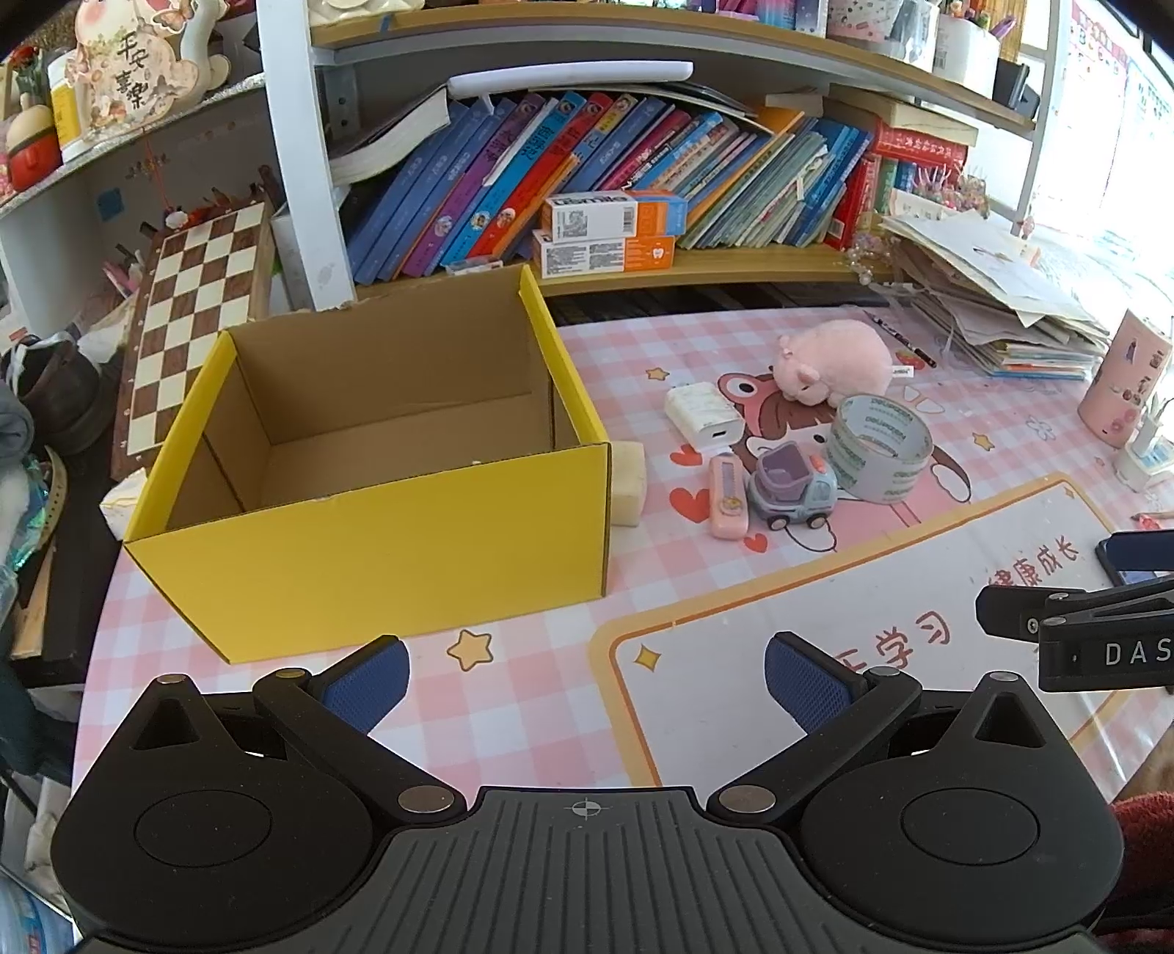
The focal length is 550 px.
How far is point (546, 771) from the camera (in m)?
0.246
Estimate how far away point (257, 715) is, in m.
0.081
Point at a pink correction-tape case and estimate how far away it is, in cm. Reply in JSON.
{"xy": [727, 496], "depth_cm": 35.3}
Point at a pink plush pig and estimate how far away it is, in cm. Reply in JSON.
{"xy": [837, 362], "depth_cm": 40.7}
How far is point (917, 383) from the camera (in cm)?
49.0
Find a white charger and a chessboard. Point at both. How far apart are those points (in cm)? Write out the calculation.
White charger: pixel (701, 417), depth ≈ 39.4 cm
Chessboard: pixel (198, 323), depth ≈ 37.4 cm
Difference across the image ≈ 44.0 cm
Depth difference = 39.4 − 37.4 = 2.0 cm
Straight-line distance = √(difference across the image² + depth difference²) = √(44.0² + 2.0²) = 44.0 cm
